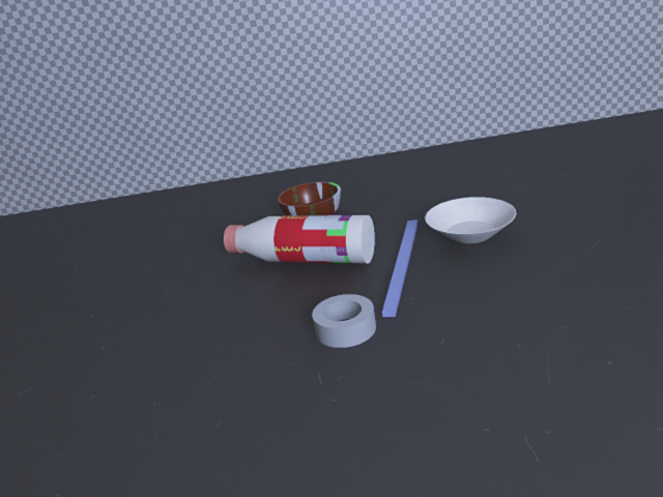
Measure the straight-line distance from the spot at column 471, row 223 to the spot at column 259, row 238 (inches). 8.9 inches
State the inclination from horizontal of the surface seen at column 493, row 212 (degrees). 42 deg
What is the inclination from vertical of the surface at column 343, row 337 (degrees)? 0 deg
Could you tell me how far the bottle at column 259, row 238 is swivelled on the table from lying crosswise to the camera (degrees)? 18 deg
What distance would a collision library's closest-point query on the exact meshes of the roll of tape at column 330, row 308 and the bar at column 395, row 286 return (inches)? 0.3 inches
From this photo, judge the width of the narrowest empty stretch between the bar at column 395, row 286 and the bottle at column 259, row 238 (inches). 1.1 inches
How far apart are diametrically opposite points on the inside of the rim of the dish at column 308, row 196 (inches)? 2.8 inches
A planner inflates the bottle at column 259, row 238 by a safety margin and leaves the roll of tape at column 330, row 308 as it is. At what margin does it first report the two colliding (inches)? 2.9 inches
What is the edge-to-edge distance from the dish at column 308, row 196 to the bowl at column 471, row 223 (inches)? 4.8 inches
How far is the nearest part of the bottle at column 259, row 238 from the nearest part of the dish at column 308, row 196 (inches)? 2.1 inches
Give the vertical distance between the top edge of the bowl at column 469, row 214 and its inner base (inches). 0.7 inches
